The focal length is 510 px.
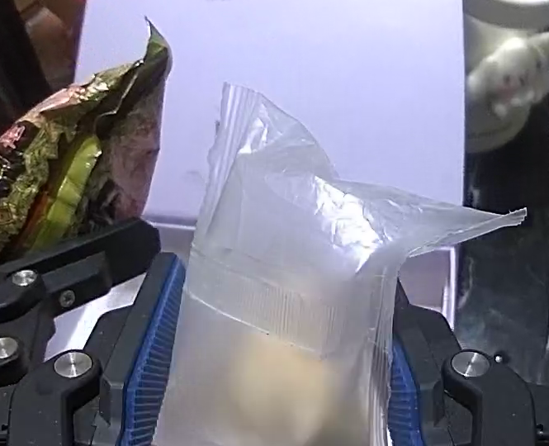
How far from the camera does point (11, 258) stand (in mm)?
135

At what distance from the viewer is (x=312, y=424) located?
4.21 inches

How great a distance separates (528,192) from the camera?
0.29 m

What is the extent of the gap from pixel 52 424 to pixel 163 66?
0.11 metres

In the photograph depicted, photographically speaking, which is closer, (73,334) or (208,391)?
(208,391)

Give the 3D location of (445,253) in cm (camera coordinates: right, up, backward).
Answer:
(7.5, -1.5, -21.7)

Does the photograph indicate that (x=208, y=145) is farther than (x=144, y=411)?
Yes

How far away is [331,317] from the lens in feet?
0.33

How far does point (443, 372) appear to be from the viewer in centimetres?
8.1

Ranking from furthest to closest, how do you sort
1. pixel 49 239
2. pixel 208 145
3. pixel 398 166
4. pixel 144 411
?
1. pixel 208 145
2. pixel 398 166
3. pixel 49 239
4. pixel 144 411

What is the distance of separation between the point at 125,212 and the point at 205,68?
0.400 ft

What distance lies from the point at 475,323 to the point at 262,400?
180mm

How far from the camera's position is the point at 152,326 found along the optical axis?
0.09 m

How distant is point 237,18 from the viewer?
24.8 centimetres

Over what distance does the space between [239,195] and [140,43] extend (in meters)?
0.20

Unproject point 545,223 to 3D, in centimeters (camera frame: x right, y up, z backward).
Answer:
(16.3, -0.6, -27.7)

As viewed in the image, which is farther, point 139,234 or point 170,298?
point 139,234

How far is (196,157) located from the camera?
25.8 cm

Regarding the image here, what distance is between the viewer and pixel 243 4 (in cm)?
24.7

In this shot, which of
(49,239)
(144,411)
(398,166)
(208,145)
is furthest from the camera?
(208,145)

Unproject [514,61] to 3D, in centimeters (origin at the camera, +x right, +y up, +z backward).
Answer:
(13.0, 8.2, -24.1)

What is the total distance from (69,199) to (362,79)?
5.77 inches
